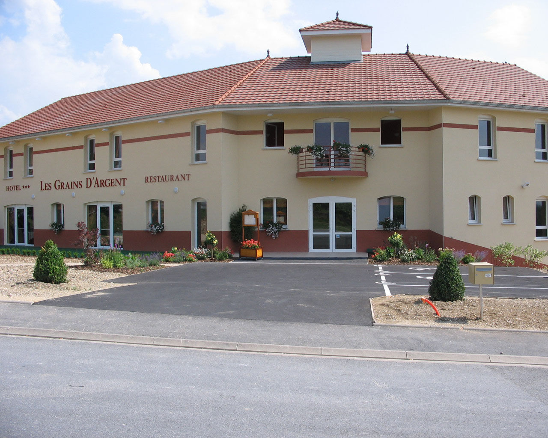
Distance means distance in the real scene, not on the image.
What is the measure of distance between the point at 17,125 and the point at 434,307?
2796 cm

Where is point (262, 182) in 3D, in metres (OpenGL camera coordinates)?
(-0.52, 1.64, -21.33)

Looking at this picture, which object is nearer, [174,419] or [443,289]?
[174,419]

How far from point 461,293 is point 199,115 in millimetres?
14403

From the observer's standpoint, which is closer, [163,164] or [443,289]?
[443,289]

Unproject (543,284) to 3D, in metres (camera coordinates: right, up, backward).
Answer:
(7.30, -1.78, -13.10)

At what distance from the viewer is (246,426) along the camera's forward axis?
4465mm

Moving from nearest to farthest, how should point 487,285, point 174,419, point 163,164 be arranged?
point 174,419 < point 487,285 < point 163,164

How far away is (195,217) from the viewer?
21.5 meters

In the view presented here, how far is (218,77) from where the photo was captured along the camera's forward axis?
2412cm

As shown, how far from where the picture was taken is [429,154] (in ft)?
67.8

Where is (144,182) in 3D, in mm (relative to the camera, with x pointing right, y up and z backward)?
(-6066, 1734, -22625)

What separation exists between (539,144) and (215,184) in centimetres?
1417

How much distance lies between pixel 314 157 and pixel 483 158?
7.03 metres

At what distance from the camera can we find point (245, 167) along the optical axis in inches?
846

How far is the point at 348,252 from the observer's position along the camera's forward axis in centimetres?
2083

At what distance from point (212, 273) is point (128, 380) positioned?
9.45m

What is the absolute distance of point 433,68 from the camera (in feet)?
75.9

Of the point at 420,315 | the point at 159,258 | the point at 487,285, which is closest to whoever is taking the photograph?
the point at 420,315

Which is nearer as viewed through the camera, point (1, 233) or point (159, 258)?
point (159, 258)

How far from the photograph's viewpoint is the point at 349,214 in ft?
68.8

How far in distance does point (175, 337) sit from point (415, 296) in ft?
18.3

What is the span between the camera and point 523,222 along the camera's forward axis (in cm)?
2045
